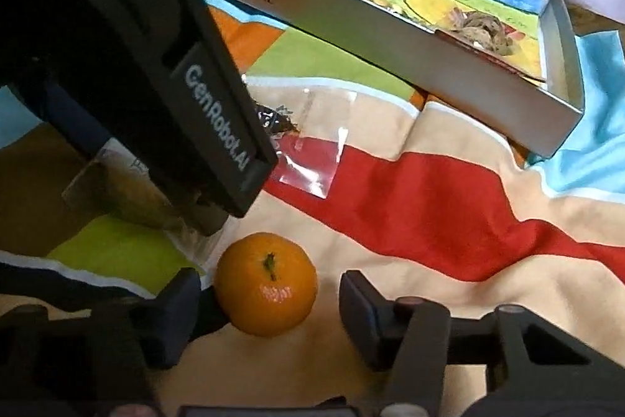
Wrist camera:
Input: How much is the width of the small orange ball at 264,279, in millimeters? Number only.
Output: 34
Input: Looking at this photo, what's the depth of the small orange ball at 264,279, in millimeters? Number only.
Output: 148
